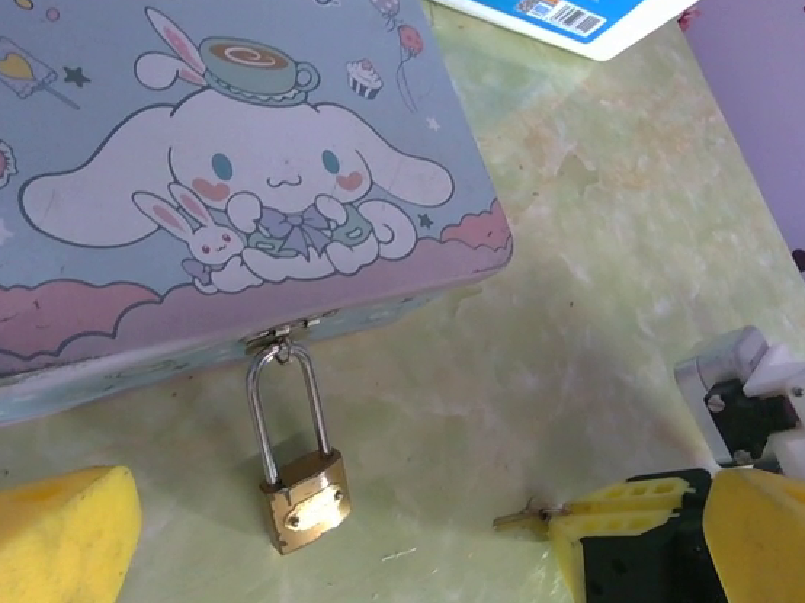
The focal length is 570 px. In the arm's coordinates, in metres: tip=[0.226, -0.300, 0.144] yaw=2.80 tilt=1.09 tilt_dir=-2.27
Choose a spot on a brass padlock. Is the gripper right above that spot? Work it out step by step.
Brass padlock: at (305, 493)
Spot straight below the gripper: (205, 513)
Gap right in the image: about 0.026 m
Gap up in the image: about 0.007 m
Image right, in the arm's axes = (cos(yaw), sin(yaw)) = (cos(2.80), sin(2.80)) = (-0.942, 0.335)
Image up, in the arm's axes = (-sin(yaw), cos(yaw)) = (-0.335, -0.942)
Move = gap right * image right + gap up * image up = 0.026 * (-0.942, 0.335) + 0.007 * (-0.335, -0.942) = (-0.027, 0.002) m
Goal = tip + move = (0.226, -0.300) + (-0.027, 0.002) = (0.199, -0.298) m
Distance to move = sqrt((-0.027)^2 + 0.002^2) = 0.027 m
Lined up (within 0.02 m)? 0.027 >= 0.02, so no
